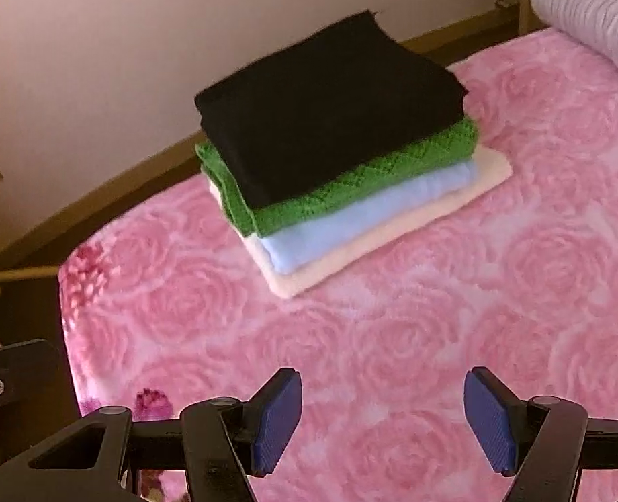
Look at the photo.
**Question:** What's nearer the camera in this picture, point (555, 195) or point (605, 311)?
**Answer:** point (605, 311)

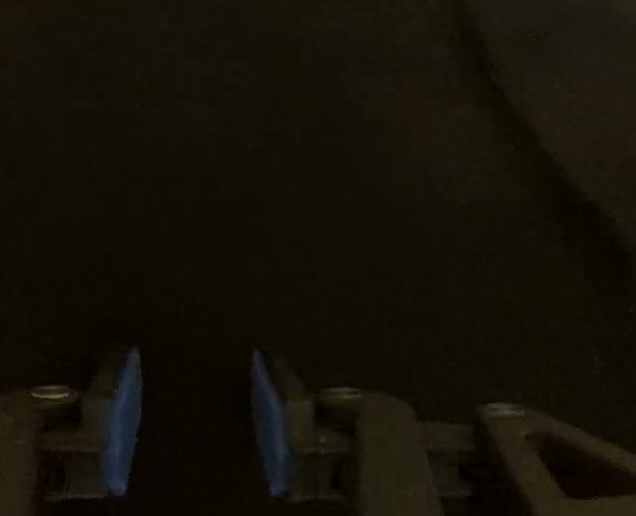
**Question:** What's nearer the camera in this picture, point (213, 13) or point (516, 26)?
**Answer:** point (213, 13)

